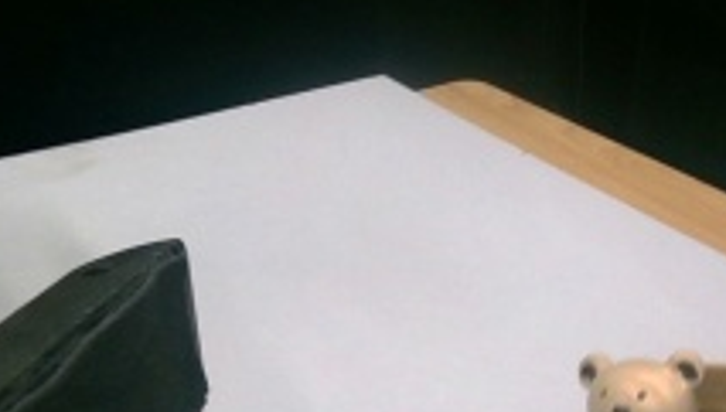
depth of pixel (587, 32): 59 inches.
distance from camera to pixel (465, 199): 19 inches.
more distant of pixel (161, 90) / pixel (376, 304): Pixel (161, 90).
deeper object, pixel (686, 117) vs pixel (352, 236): Pixel (686, 117).
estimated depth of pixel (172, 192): 20 inches.
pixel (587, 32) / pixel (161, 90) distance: 35 inches.
